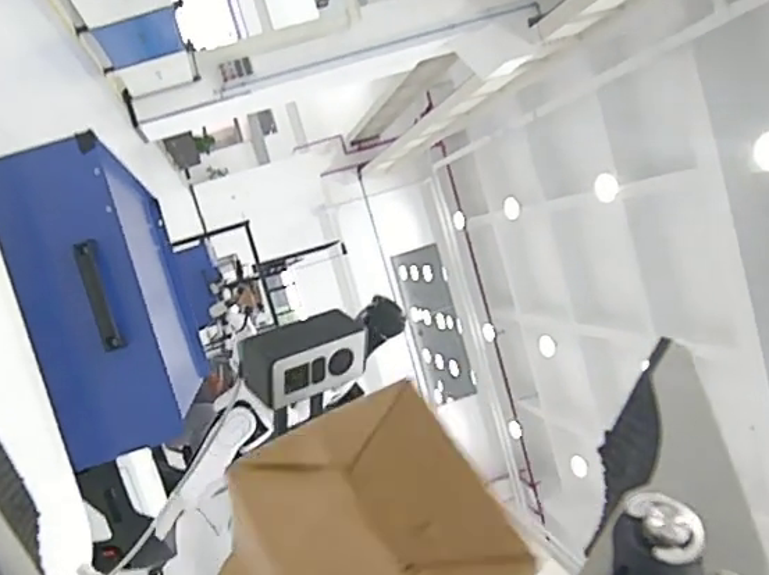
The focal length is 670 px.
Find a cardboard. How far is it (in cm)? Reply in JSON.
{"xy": [374, 545], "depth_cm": 23.7}
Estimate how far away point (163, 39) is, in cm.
597.6
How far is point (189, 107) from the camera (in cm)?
593.3
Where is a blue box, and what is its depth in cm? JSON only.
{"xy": [84, 239], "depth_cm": 81.6}
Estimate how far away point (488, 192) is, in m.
7.039
